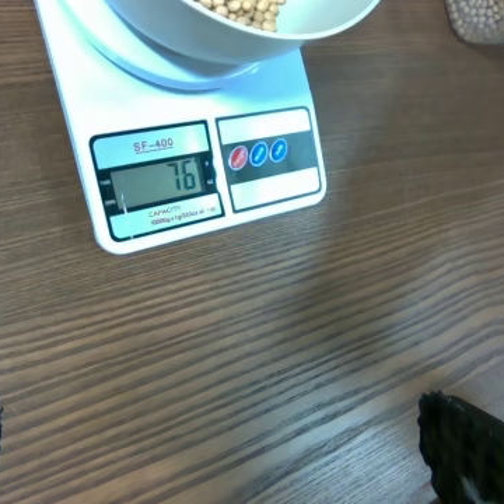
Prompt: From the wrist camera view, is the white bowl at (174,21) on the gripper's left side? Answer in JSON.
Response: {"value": true}

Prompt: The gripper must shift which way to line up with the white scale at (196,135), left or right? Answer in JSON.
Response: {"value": "left"}

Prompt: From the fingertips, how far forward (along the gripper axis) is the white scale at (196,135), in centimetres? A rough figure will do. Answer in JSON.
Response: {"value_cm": 19}

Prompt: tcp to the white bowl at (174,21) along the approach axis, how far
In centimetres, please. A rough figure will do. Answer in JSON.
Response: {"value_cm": 14}

